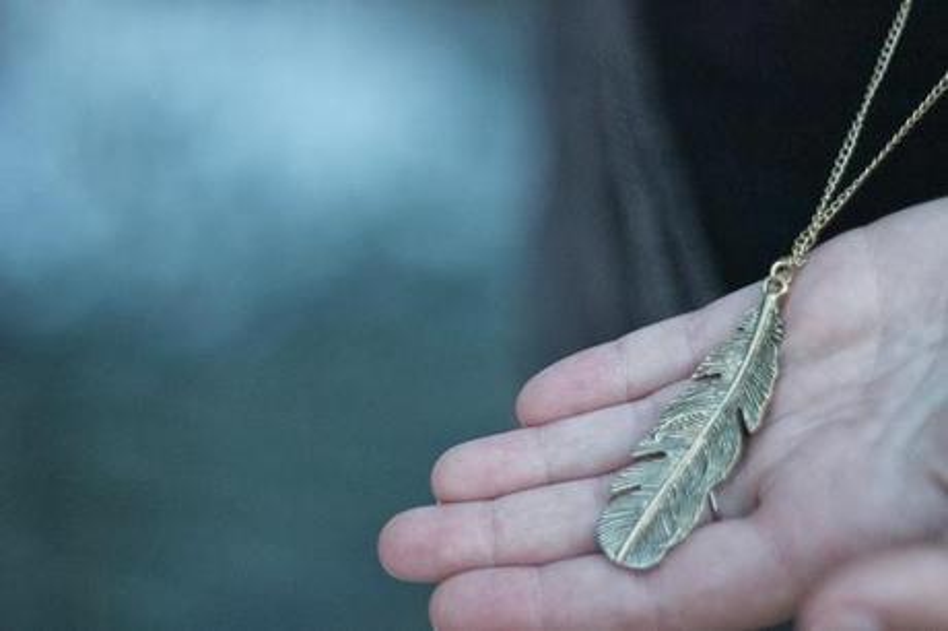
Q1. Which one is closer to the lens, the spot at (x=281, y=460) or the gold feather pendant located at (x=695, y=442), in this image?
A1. the gold feather pendant located at (x=695, y=442)

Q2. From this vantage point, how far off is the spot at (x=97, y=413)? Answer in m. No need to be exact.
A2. around 0.55 m

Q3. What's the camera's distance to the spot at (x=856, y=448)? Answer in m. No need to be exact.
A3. around 0.43 m

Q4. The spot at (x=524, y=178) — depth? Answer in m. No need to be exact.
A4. around 0.59 m

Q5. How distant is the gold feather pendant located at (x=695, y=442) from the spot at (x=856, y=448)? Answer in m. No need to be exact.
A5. around 0.04 m

